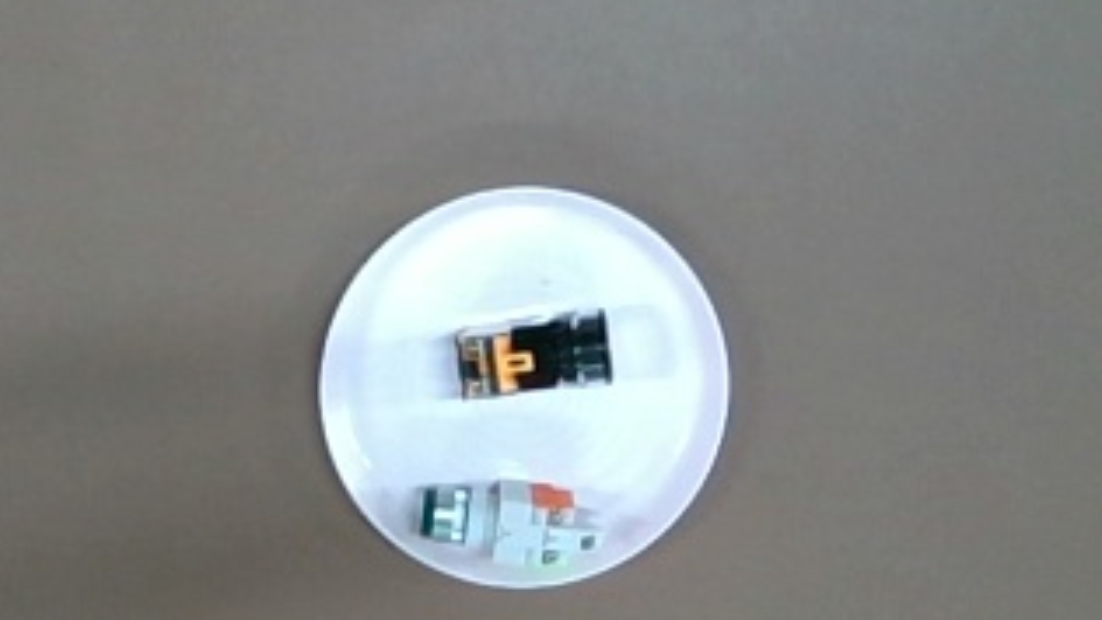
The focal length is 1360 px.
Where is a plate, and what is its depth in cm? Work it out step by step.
Location: (519, 253)
Opposite edges: (383, 246), (667, 531)
Apparent span = sqrt((667 - 383)^2 + (531 - 246)^2) = 402 px
True span: about 18.6 cm
Distance = focal length * true span / apparent span = 1360 * 18.6 / 402 = 62.9 cm
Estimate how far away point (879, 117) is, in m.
0.602
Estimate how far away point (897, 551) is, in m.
0.640
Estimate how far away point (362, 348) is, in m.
0.629
